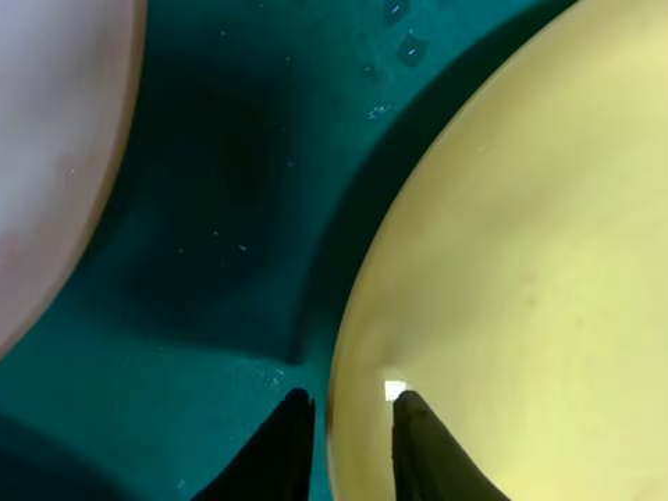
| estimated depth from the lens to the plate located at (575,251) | 9.7 centimeters |
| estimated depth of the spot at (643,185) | 9.3 centimeters |
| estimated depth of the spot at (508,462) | 11.3 centimeters |
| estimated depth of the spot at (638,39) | 8.3 centimeters |
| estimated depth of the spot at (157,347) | 10.3 centimeters |
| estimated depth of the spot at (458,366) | 10.2 centimeters |
